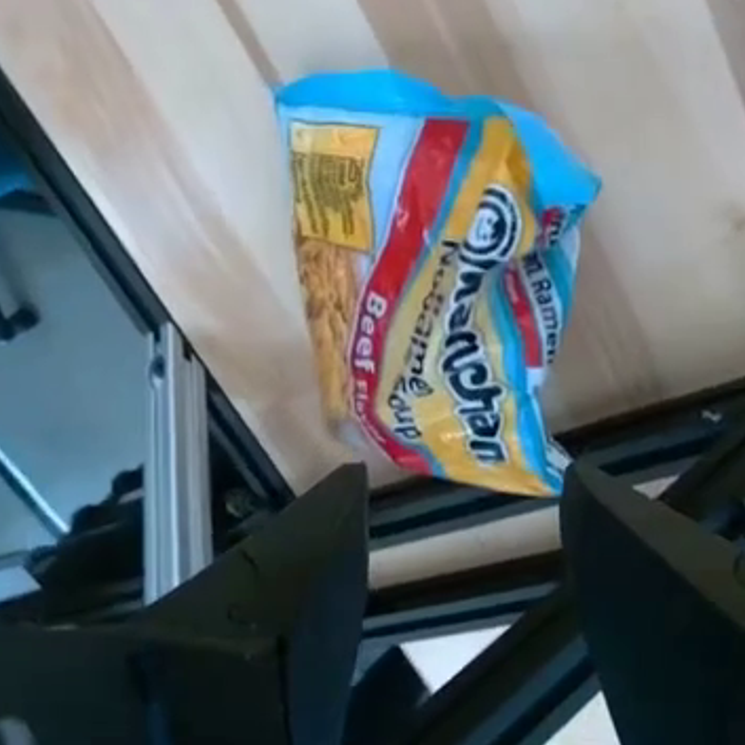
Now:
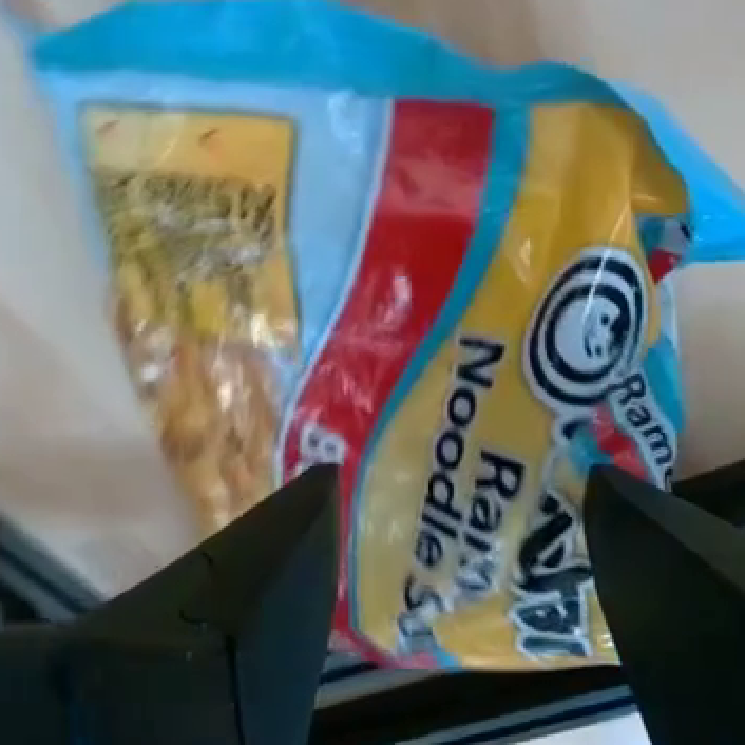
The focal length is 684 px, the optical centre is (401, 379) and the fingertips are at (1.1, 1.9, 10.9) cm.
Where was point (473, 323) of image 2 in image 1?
[447, 233]
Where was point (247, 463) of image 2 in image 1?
[342, 316]
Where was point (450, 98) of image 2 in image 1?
[451, 116]
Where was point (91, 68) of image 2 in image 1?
[297, 104]
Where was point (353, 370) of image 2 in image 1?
[394, 260]
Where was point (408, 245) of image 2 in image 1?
[419, 191]
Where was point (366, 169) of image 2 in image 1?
[405, 153]
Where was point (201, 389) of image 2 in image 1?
[327, 275]
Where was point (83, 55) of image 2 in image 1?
[294, 98]
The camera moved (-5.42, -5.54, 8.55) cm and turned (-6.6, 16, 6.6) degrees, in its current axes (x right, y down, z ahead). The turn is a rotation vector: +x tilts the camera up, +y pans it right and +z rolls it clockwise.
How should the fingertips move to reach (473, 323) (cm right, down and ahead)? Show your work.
Match in image 1: (447, 233)
Lens distortion: small
Without the rotation = (447, 233) rotated by (6.6, -16, -6.6) degrees = (229, 150)
Parallax in x = 229 - 473 = -244 px
Pixels from centre = 229 - 401 = -172 px
Depth = (focal length · move right - pixels from centre · move ahead) / parallax = (684 · (-5.42) - (-172) · 8.55) / (-244) = (-3707.28 - (-1470.6)) / (-244) = -2236.68 / (-244) = 9.2 cm
Right of the camera = (x - centre x) · depth / focal length = (473 - 401) · 9.2 / 684 = 1.0 cm
Down from the camera = (y - centre y) · depth / focal length = (323 - 379) · 9.2 / 684 = -0.8 cm
Offset = (right, down, depth) - fingertips = (1.0, -0.8, 9.2) - (1.1, 1.9, 10.9) = (-0.1, -2.7, -1.7) cm
Would closing now pinch that exact spot? no
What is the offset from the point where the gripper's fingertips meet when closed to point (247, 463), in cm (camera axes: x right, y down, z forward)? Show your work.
Match in image 1: (342, 316)
Lens distortion: small
Without the rotation = (342, 316) rotated by (6.6, -16, -6.6) degrees = (124, 247)
Parallax in y = 247 - 463 = -216 px
Pixels from centre = 247 - 379 = -132 px
Depth = (focal length · move down - pixels from centre · move ahead) / parallax = (684 · (-5.54) - (-132) · 8.55) / (-216) = (-3789.36 - (-1128.6)) / (-216) = -2660.76 / (-216) = 12.3 cm
Right of the camera = (x - centre x) · depth / focal length = (247 - 401) · 12.3 / 684 = -2.8 cm
Down from the camera = (y - centre y) · depth / focal length = (463 - 379) · 12.3 / 684 = 1.5 cm
Offset = (right, down, depth) - fingertips = (-2.8, 1.5, 12.3) - (1.1, 1.9, 10.9) = (-3.9, -0.4, 1.4) cm
Would closing now pinch that exact spot? maybe
